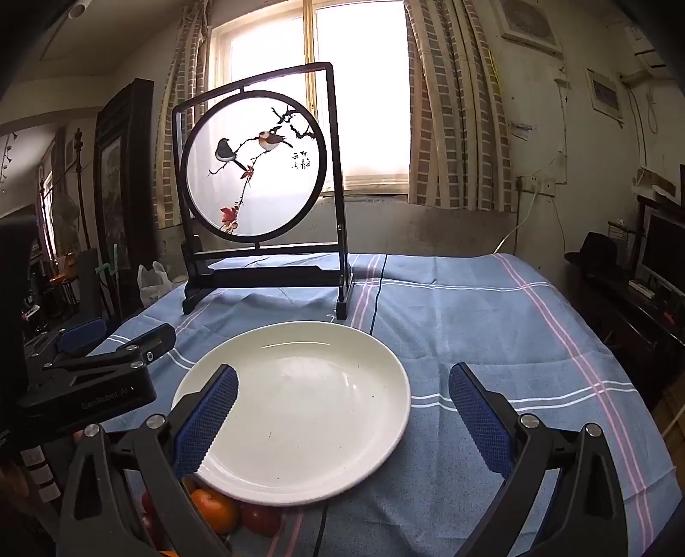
nearest pick (pixel x=133, y=223, pixel x=275, y=447)	pixel x=275, y=447
sensor-to-pixel x=451, y=79 distance (metres)	0.675
pixel x=388, y=169 depth (from camera) (metres)	1.060
pixel x=388, y=169 distance from pixel x=133, y=223 (metres)	1.434
estimated depth of pixel x=397, y=211 (metres)	1.087
